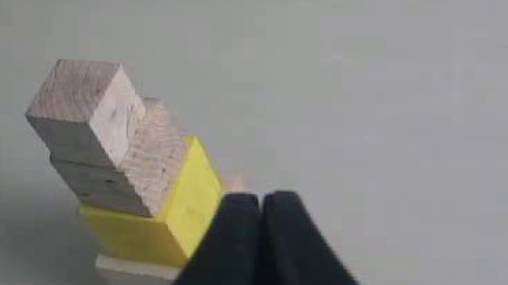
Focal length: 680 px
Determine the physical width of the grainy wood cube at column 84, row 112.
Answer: About 5.3 centimeters
